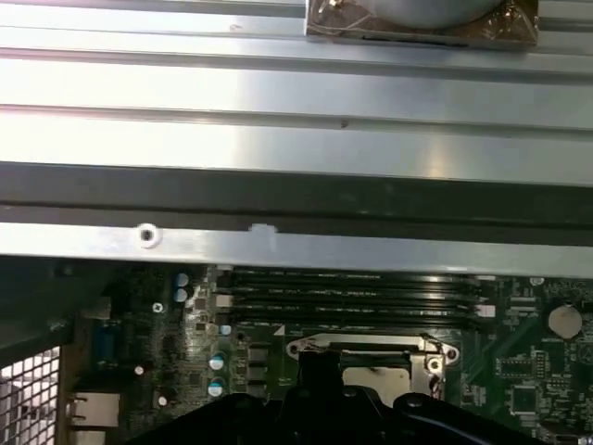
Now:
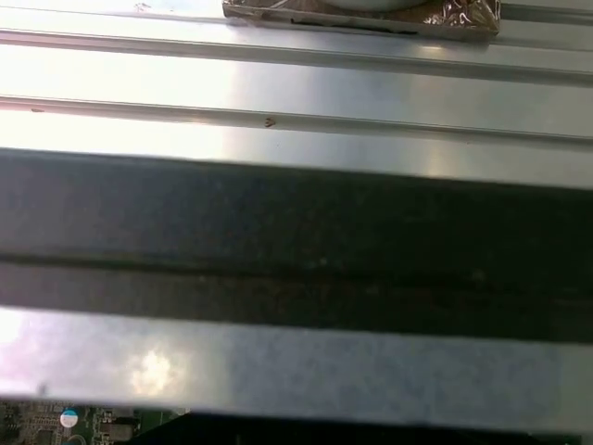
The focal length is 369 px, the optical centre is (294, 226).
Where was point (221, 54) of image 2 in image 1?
[302, 66]
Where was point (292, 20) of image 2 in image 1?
[363, 37]
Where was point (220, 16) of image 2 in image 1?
[301, 34]
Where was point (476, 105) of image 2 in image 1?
[517, 105]
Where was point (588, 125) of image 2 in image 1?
out of view
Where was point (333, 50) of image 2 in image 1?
[396, 61]
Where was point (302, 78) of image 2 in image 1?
[370, 85]
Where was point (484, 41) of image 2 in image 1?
[522, 50]
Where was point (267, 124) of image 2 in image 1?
[342, 125]
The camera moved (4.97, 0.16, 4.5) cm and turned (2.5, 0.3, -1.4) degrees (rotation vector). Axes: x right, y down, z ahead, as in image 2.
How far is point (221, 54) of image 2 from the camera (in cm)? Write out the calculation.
Same point in image 1: (302, 66)
Lens distortion: small
Corrected for the turn = (302, 66) rotated by (-2.5, -0.3, 1.4) degrees = (304, 85)
Disparity in x = 304 - 221 = 83 px
Pixels from centre = 304 - 294 = 10 px
Depth = (focal length × move right - pixels from centre × move ahead) / disparity = (369 × 4.97 - 10 × 4.5) / 83 = (1833.93 - 45) / 83 = 1788.93 / 83 = 21.6 cm
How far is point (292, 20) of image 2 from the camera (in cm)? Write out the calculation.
Same point in image 1: (363, 37)
Lens distortion: small
Corrected for the turn = (363, 37) rotated by (-2.5, -0.3, 1.4) degrees = (364, 59)
Disparity in x = 364 - 292 = 72 px
Pixels from centre = 364 - 294 = 70 px
Depth = (focal length × move right - pixels from centre × move ahead) / disparity = (369 × 4.97 - 70 × 4.5) / 72 = (1833.93 - 315) / 72 = 1518.93 / 72 = 21.1 cm
